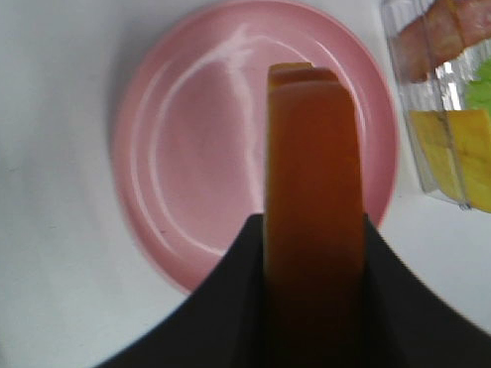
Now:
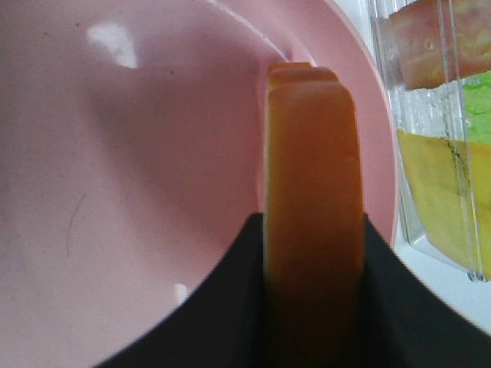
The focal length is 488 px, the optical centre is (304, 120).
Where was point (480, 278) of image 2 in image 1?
[467, 207]
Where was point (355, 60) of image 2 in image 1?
[365, 60]
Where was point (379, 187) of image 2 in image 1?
[389, 141]
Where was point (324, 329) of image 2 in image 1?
moved
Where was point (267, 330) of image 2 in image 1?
on the gripper
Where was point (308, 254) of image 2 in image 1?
moved
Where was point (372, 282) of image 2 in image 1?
on the gripper
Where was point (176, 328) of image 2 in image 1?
on the gripper
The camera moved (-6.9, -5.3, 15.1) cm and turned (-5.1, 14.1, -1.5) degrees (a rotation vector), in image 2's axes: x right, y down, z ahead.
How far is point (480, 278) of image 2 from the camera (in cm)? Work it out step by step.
In image 1: (467, 207)
Lens distortion: small
With the camera's turn undone = (467, 207) rotated by (5.1, -14.1, 1.5) degrees = (339, 162)
Parallax in x = 339 - 480 = -141 px
Pixels from centre = 339 - 304 = 35 px
Depth = (focal length * move right - pixels from centre * move ahead) / parallax = (488 * (-6.9) - 35 * 15.1) / (-141) = (-3367.2 - 528.5) / (-141) = -3895.7 / (-141) = 27.6 cm
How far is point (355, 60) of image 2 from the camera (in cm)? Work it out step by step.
In image 1: (365, 60)
Lens distortion: small
With the camera's turn undone = (365, 60) rotated by (5.1, -14.1, 1.5) degrees = (246, 15)
Parallax in x = 246 - 355 = -109 px
Pixels from centre = 246 - 304 = -58 px
Depth = (focal length * move right - pixels from centre * move ahead) / parallax = (488 * (-6.9) - (-58) * 15.1) / (-109) = (-3367.2 - (-875.8)) / (-109) = -2491.4 / (-109) = 22.9 cm
